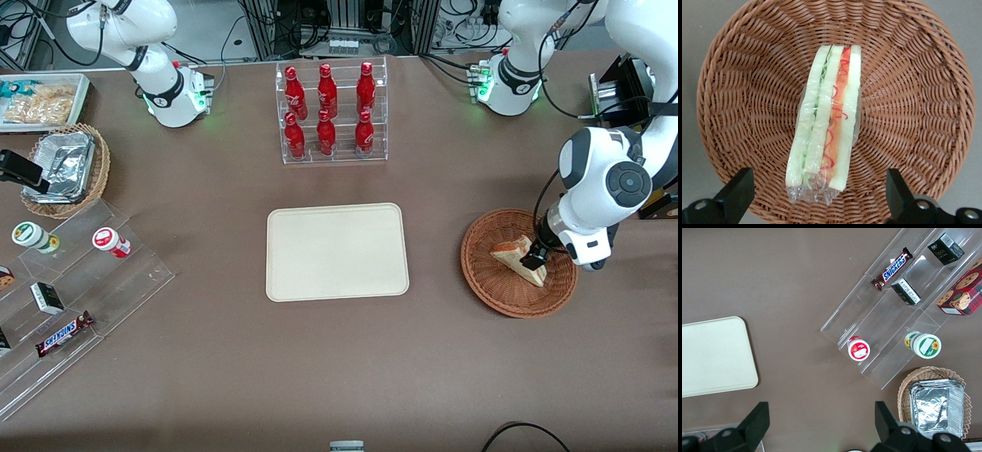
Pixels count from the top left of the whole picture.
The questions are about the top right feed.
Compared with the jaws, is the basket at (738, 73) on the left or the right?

Left

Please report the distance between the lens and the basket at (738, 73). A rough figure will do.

~10 in

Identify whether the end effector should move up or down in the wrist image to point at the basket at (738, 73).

Up

